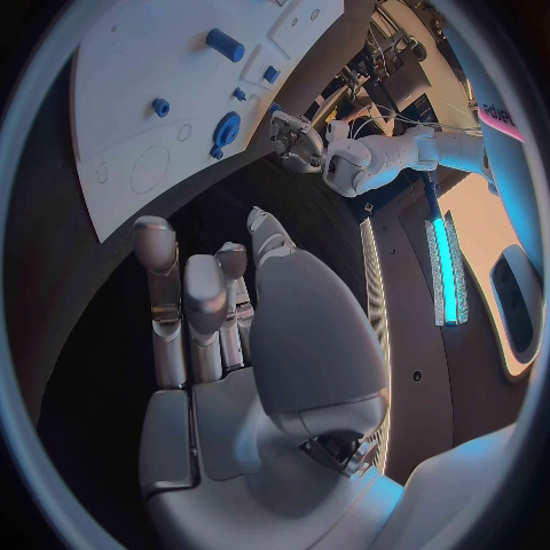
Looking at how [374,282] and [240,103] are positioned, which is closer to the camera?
[240,103]

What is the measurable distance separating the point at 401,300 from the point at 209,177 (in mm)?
1813

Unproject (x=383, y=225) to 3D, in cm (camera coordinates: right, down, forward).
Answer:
(179.2, -64.1, 203.0)

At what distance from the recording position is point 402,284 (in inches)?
52.16

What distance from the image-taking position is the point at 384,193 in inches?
82.17

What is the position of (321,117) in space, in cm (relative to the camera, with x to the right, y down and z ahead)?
(52.3, -131.3, 123.1)

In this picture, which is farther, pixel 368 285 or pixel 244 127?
pixel 368 285

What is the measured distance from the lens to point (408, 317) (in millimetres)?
1109

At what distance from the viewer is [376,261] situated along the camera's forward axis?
1.80m

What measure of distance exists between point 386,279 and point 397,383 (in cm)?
99.5

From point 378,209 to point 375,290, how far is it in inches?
55.13

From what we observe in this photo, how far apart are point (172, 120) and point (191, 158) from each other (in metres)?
0.09

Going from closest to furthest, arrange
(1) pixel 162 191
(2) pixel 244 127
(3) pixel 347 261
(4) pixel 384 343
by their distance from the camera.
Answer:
(1) pixel 162 191, (2) pixel 244 127, (4) pixel 384 343, (3) pixel 347 261

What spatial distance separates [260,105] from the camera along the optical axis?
0.26 meters

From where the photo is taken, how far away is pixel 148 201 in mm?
182

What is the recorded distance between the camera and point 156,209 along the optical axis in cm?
22.5

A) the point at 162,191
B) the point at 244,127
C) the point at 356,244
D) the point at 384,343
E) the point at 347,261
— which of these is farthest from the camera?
the point at 356,244

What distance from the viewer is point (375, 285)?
1618 mm

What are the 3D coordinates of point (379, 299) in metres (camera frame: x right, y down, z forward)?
(1.223, 0.220, 1.472)

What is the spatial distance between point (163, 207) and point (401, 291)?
1939 millimetres

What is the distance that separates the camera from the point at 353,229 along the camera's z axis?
2089mm

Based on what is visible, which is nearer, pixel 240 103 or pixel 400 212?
pixel 240 103

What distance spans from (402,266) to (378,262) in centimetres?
36.4
